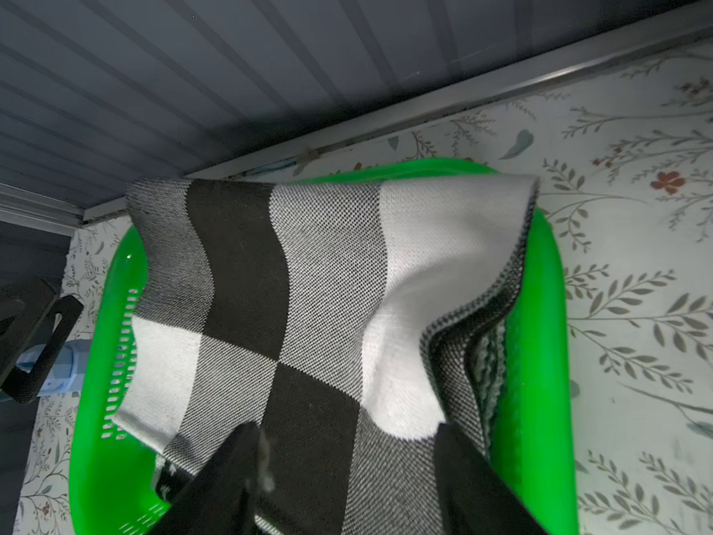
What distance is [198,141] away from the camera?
38.6 cm

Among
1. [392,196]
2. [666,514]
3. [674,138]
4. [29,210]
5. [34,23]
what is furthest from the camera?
[29,210]

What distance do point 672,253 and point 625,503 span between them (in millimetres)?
140

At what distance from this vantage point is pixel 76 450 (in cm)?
28.6

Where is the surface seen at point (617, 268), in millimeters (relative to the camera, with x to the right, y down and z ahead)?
(167, 0, 213)

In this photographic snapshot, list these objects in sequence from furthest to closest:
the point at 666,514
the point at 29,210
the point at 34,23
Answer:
the point at 29,210 > the point at 34,23 > the point at 666,514

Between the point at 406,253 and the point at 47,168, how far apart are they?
1.847ft

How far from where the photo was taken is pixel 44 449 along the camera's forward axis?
50.0 centimetres

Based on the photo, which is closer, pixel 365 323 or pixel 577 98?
pixel 365 323

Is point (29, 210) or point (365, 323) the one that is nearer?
point (365, 323)

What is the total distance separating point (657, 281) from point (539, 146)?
0.113 metres

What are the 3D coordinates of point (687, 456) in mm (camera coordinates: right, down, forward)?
(183, 97, 189)

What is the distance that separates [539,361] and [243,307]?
19.0 centimetres

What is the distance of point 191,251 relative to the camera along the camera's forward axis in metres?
0.253

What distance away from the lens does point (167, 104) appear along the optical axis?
321mm

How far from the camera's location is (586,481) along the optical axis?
20.7 cm

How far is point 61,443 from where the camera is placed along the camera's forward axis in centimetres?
48.2

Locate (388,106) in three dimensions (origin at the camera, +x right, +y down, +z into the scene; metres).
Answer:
(0.030, -0.145, 0.312)

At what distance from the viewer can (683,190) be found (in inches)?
8.03

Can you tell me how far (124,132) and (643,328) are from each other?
506mm

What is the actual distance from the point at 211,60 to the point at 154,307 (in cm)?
19.8

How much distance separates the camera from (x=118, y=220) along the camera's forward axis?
1.723 ft

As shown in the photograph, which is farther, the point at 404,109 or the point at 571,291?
the point at 404,109
